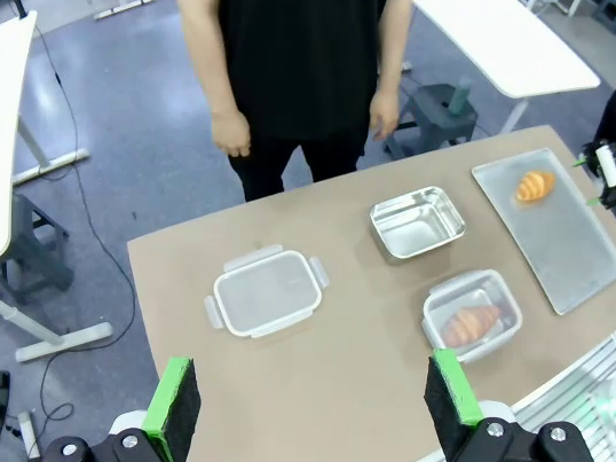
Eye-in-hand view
What's the camera depth reading for point (271, 25)?
2.2 feet.
What's the camera depth reading for point (271, 62)?
2.4 feet.
What's the camera depth reading for point (93, 76)?
7.6 feet.
What's the camera depth reading for point (521, 181)?
3.1 feet.
What's the camera depth reading for point (152, 2)?
9.2 feet.
What's the camera depth reading for point (113, 307)?
5.4 feet.
Checking: how far is point (113, 307) from point (271, 62)?
4.4 feet.
I'd like to know the distance between point (521, 181) and point (125, 235).
5.3 feet.
